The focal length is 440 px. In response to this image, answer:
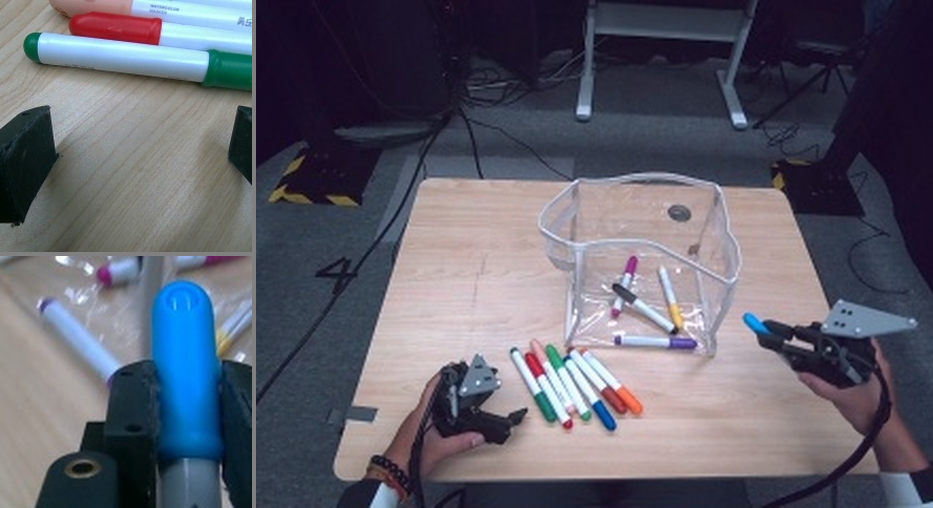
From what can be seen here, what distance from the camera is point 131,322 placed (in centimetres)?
31.2

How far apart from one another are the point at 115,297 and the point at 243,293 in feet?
0.327

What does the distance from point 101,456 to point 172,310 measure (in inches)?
2.72

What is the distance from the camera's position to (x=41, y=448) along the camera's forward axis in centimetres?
24.8

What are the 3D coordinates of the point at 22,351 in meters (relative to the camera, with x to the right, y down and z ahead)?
(-0.069, -0.021, 0.296)

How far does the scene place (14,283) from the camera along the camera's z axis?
34.3cm

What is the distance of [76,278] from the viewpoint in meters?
0.346

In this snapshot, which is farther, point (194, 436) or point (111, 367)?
point (111, 367)

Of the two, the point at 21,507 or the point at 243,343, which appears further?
the point at 243,343

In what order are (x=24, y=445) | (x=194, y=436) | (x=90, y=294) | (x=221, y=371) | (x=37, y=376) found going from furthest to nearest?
(x=90, y=294), (x=37, y=376), (x=24, y=445), (x=221, y=371), (x=194, y=436)

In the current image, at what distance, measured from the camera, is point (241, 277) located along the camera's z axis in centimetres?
34.5

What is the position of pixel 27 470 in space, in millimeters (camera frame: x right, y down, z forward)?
(-53, 48, 239)

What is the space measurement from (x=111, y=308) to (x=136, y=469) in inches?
10.04

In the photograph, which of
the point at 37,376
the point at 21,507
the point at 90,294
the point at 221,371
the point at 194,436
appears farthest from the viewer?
the point at 90,294

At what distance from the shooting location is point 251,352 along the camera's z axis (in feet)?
0.953

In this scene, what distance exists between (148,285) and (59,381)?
0.154m

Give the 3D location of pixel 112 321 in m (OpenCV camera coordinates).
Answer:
(-0.009, -0.044, 0.313)

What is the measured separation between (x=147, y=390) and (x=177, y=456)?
1.7 cm

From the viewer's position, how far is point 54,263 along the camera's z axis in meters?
0.359

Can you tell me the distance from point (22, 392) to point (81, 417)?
0.136 ft

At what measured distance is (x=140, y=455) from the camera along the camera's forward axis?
7.6 centimetres

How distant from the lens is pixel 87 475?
0.233 feet

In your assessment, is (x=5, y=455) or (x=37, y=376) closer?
(x=5, y=455)
